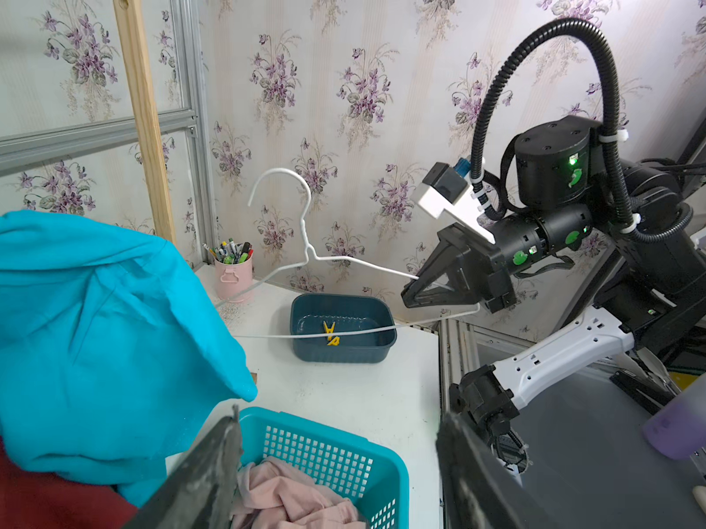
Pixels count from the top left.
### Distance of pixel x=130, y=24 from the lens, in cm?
It's about 30.8 cm away.

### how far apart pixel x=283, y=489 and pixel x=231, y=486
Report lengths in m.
Straight line: 0.384 m.

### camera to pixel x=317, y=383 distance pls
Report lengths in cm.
Approximately 62.6 cm.

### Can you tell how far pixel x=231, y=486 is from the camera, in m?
It's roughly 0.087 m from the lens.

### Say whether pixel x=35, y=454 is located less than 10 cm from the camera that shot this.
No

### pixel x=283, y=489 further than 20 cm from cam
Yes

